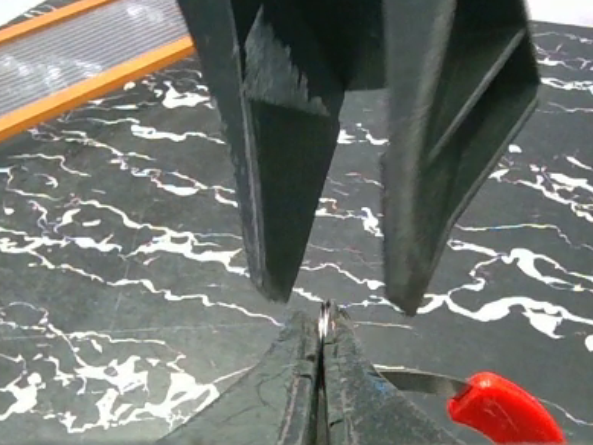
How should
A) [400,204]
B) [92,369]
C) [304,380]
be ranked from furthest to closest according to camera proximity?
1. [92,369]
2. [400,204]
3. [304,380]

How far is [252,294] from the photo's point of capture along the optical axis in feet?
1.271

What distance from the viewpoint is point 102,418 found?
332 mm

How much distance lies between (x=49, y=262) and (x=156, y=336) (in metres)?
0.105

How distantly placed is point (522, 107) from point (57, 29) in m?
0.619

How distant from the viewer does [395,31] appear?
0.146 m

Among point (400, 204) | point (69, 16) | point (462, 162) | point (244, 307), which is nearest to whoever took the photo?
point (400, 204)

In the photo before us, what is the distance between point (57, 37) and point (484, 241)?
495 millimetres

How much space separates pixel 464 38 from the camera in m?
0.177

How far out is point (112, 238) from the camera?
17.30 inches

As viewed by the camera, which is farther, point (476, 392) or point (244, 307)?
point (244, 307)

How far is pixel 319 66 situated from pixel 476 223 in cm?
25.0

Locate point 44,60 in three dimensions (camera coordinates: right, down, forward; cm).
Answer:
(-23.8, -15.4, 64.5)

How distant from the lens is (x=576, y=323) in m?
0.346

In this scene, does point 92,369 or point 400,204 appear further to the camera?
point 92,369

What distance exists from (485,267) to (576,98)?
0.707 feet

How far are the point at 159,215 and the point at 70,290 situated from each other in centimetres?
7.9

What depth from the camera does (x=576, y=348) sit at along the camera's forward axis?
0.333m

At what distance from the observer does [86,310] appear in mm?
391

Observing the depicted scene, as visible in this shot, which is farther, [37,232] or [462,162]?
[37,232]

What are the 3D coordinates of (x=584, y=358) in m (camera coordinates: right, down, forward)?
(0.148, 0.070, 0.328)

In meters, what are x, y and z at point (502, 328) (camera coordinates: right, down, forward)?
(0.112, 0.057, 0.349)

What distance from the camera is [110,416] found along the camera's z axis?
331 mm
